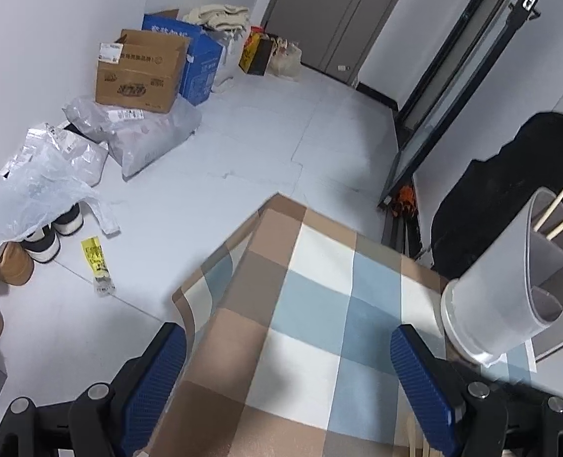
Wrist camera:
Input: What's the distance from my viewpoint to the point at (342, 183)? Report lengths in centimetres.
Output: 118.5 centimetres.
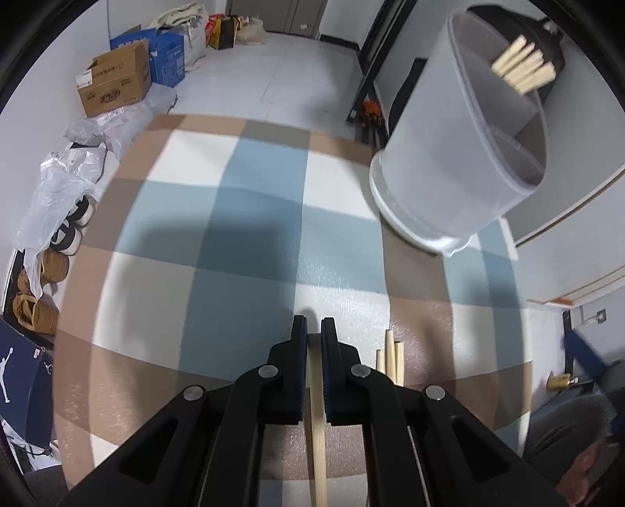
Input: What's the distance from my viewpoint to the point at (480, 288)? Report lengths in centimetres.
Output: 19.0 centimetres.
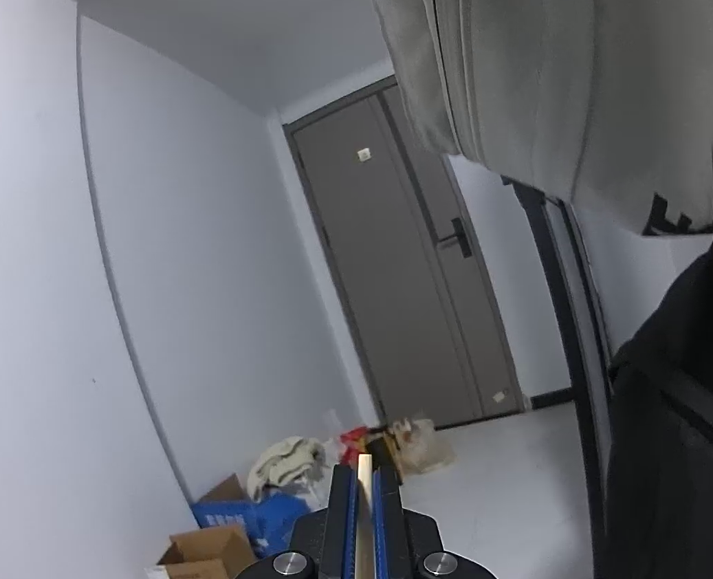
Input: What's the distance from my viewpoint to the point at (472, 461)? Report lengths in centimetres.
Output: 169.4 centimetres.
